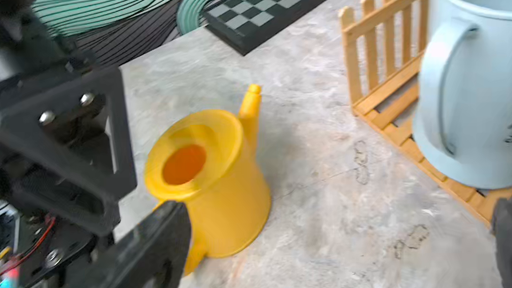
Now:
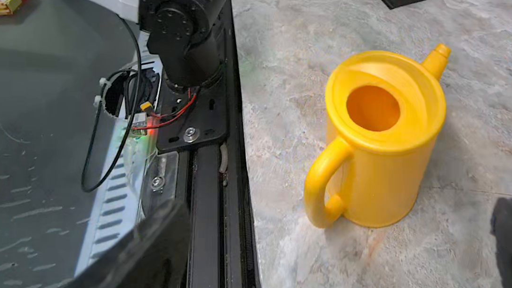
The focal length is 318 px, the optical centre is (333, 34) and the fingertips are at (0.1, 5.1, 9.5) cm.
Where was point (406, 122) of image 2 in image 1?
[211, 162]
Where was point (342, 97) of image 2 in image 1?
[157, 169]
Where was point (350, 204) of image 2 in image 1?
[209, 245]
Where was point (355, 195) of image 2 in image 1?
[209, 236]
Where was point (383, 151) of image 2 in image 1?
[193, 195]
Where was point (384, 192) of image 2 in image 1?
[227, 222]
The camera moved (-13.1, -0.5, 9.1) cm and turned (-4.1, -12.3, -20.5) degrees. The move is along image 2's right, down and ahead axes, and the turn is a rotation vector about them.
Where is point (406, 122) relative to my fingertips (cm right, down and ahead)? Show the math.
Match in image 1: (211, 162)
Lens distortion: small
With the camera's turn undone = (211, 162) rotated by (4.1, 12.3, 20.5) degrees = (255, 95)
Disparity in x = 255 - 406 = -151 px
Pixels from centre = 255 - 333 = -78 px
Depth = (focal length * move right - pixels from centre * move ahead) / disparity = (318 * (-13.1) - (-78) * 9.1) / (-151) = (-4165.8 - (-709.8)) / (-151) = -3456 / (-151) = 22.9 cm
Right of the camera ~ 5.2 cm
Down from the camera ~ 5.9 cm
Offset = (right, down, depth) - fingertips = (5.2, 5.9, 22.9) - (0.1, 5.1, 9.5) = (5.1, 0.8, 13.4) cm
Is that point where the fingertips would close? no
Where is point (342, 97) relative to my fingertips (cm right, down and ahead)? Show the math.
Match in image 1: (157, 169)
Lens distortion: small
With the camera's turn undone = (157, 169) rotated by (4.1, 12.3, 20.5) degrees = (212, 82)
Disparity in x = 212 - 342 = -130 px
Pixels from centre = 212 - 333 = -121 px
Depth = (focal length * move right - pixels from centre * move ahead) / disparity = (318 * (-13.1) - (-121) * 9.1) / (-130) = (-4165.8 - (-1101.1)) / (-130) = -3064.7 / (-130) = 23.6 cm
Right of the camera ~ 0.6 cm
Down from the camera ~ 4.4 cm
Offset = (right, down, depth) - fingertips = (0.6, 4.4, 23.6) - (0.1, 5.1, 9.5) = (0.5, -0.7, 14.1) cm
Is that point where the fingertips would close? no
